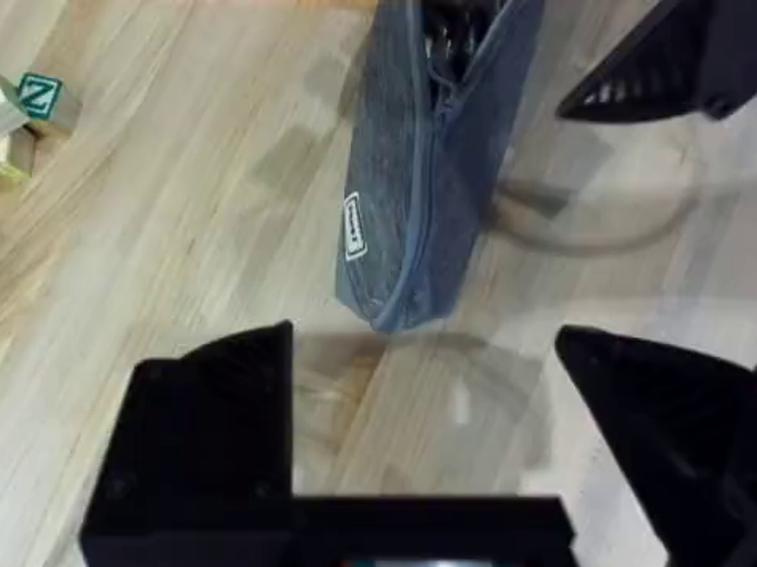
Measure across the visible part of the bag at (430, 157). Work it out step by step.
Actual size ≈ 9.3 cm
Edges: (352, 138), (496, 174)
Size in the image = √((496 - 352)² + (174 - 138)²) = 148 px
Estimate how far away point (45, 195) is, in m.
0.407
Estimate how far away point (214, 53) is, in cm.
41.4
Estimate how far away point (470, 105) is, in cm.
30.8
